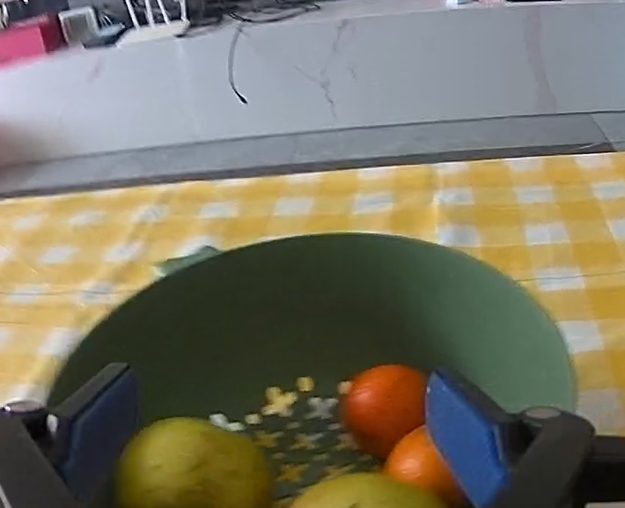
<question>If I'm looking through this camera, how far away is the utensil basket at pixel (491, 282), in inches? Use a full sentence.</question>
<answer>I'd need a view that shows the utensil basket, and this one doesn't.</answer>
<question>i need the depth for the green pear at pixel (191, 479)
Use inches. Tell me briefly.</question>
<answer>8.8in or so.</answer>
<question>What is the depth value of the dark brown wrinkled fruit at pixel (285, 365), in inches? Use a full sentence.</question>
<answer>I can't answer that: there isn't a dark brown wrinkled fruit in the photo.</answer>
<question>Is a green colander bowl visible?</question>
<answer>yes</answer>
<question>Which one is farther, camera-wise: the spot at (518, 171) or the spot at (176, 151)? Tell me briefly.</question>
<answer>The spot at (176, 151), it's more distant.</answer>
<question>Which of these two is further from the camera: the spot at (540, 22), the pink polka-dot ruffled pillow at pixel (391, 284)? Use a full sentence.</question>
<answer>I'd need a view that shows the pink polka-dot ruffled pillow, and this one doesn't.</answer>
